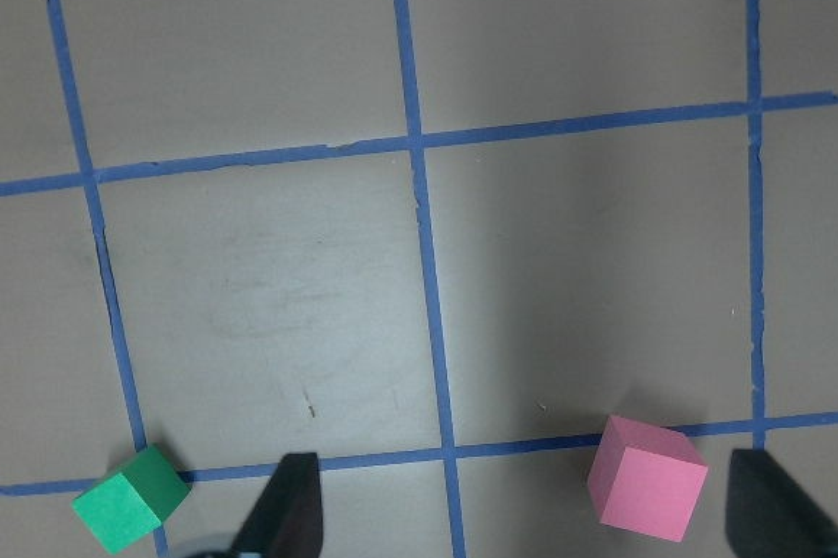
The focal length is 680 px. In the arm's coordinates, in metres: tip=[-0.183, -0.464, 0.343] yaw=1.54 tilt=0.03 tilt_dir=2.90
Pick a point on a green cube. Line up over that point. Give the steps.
Green cube: at (132, 498)
Spot straight below the gripper: (498, 272)
Gap right in the image ≈ -0.259 m
Gap up in the image ≈ -0.149 m
Image right, in the arm's axes = (cos(yaw), sin(yaw)) = (cos(1.54), sin(1.54)) = (0.031, 1.000)
Image up, in the arm's axes = (-sin(yaw), cos(yaw)) = (-1.000, 0.031)
Move = gap right × image right + gap up × image up = -0.259 × (0.031, 1.000) + (-0.149) × (-1.000, 0.031) = (0.141, -0.264) m
New position = tip + move = (-0.183, -0.464) + (0.141, -0.264) = (-0.042, -0.728) m
Distance to move = √(0.141² + (-0.264)²) = 0.299 m
Lined up before moving (within 0.02 m)? 0.299 ≥ 0.02, so no
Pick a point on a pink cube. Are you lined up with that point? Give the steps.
Pink cube: at (647, 477)
Spot straight below the gripper: (498, 272)
Gap right in the image ≈ 0.098 m
Gap up in the image ≈ -0.133 m
Image right, in the arm's axes = (cos(yaw), sin(yaw)) = (cos(1.54), sin(1.54)) = (0.031, 1.000)
Image up, in the arm's axes = (-sin(yaw), cos(yaw)) = (-1.000, 0.031)
Move = gap right × image right + gap up × image up = 0.098 × (0.031, 1.000) + (-0.133) × (-1.000, 0.031) = (0.136, 0.094) m
New position = tip + move = (-0.183, -0.464) + (0.136, 0.094) = (-0.047, -0.370) m
Distance to move = √(0.136² + 0.094²) = 0.165 m
Lined up (within 0.02 m)? 0.165 ≥ 0.02, so no
